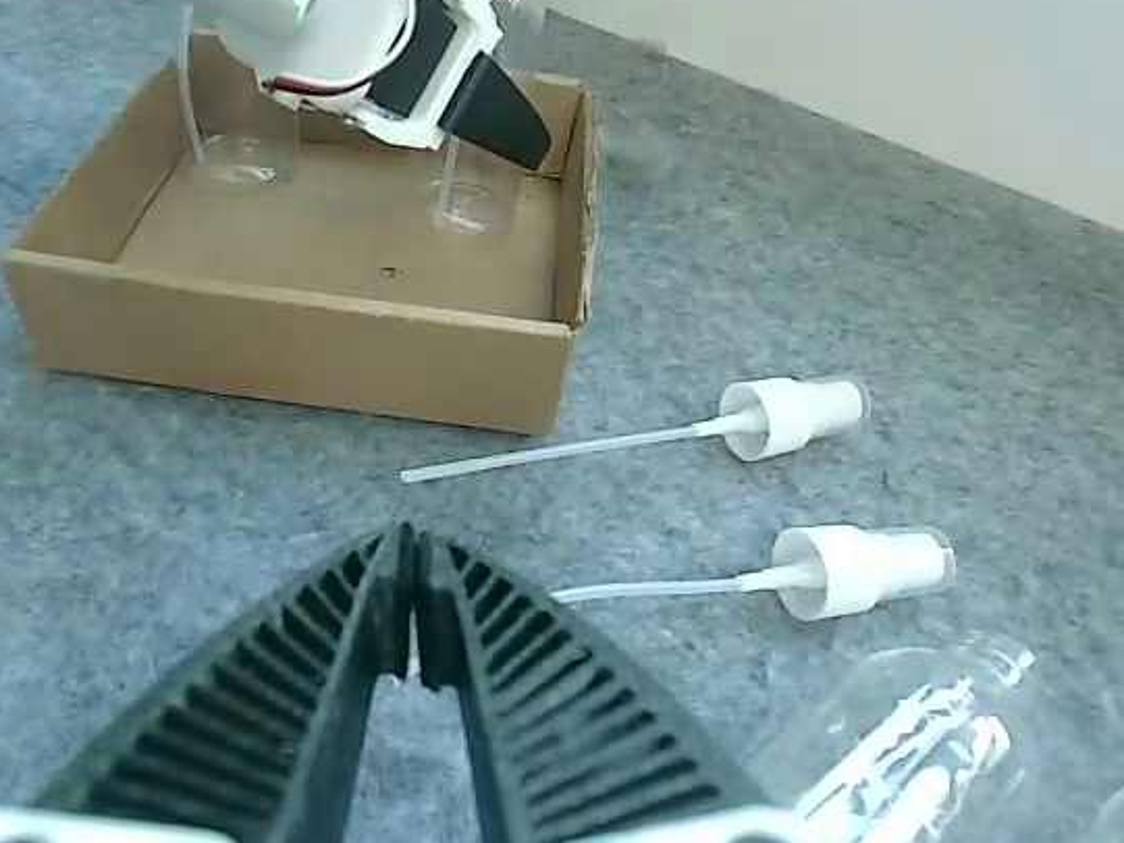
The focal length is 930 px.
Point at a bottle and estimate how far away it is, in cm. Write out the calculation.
Pixel: (904, 773)
Opposite edges: (763, 751), (1029, 751)
Apparent span = 1029 - 763 = 266 px
Physical span ≈ 6.4 cm
Distance from the camera = focal length · physical span / apparent span = 930 · 6.4 / 266 = 22.4 cm
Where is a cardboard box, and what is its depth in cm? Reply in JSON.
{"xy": [414, 310], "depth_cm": 24.2}
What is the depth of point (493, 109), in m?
0.265
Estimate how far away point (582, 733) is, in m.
0.087
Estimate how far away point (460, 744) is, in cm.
20.2
